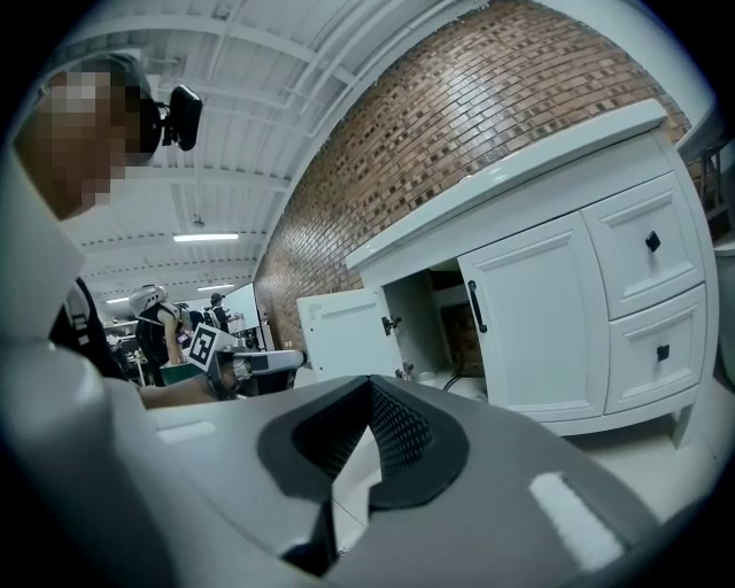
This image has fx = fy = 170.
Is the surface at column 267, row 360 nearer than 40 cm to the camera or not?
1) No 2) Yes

2)

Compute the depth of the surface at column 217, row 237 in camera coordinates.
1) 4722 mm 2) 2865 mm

2)

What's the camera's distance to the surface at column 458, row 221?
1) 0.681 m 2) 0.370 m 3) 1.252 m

2)

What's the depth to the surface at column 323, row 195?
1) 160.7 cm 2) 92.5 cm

1)

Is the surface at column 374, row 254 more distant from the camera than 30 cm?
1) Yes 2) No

1)

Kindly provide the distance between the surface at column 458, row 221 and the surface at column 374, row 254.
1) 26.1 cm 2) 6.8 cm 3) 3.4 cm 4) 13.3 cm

1)

